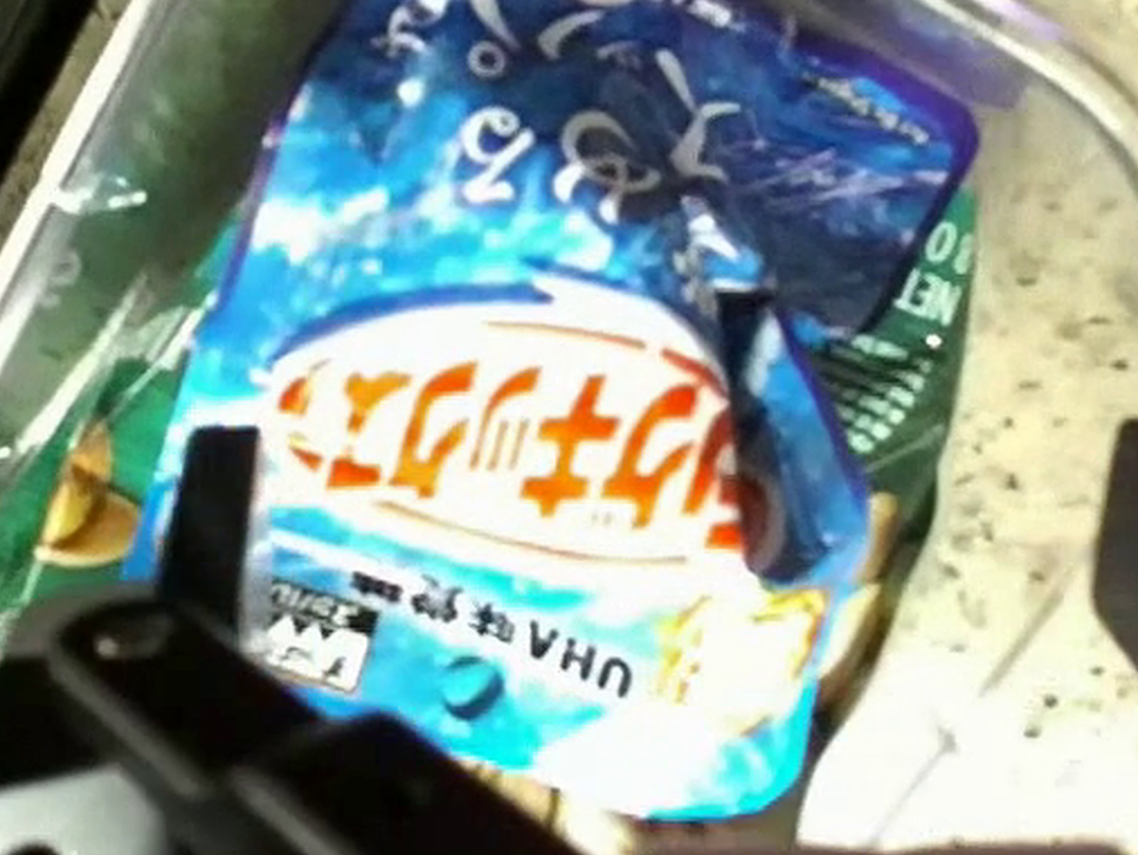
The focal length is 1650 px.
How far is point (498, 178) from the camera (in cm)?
18.2
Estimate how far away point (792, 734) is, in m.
0.188
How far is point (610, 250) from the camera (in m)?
0.179
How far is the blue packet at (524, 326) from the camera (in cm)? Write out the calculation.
True span: about 7.1 cm
Edges: (244, 228), (840, 437)
Apparent span = sqrt((840 - 244)^2 + (437 - 228)^2) = 632 px
Depth = focal length * true span / apparent span = 1650 * 7.1 / 632 = 18.5 cm
